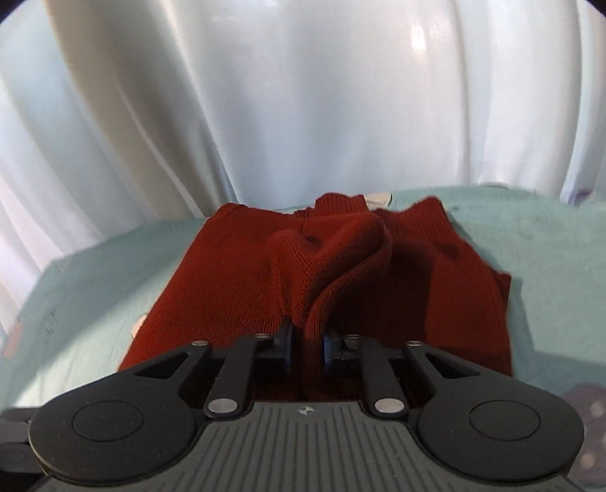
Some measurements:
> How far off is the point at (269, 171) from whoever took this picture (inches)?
Close to 14.2 inches.
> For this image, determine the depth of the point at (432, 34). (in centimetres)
20.6 centimetres or so.
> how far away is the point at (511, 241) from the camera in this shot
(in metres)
Somewhere near 0.203 metres.
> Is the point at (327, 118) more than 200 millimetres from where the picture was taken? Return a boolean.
True
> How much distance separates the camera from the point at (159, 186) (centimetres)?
Somewhere near 36.8 centimetres.
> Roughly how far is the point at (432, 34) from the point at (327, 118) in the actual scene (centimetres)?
My estimate is 16.3 centimetres.
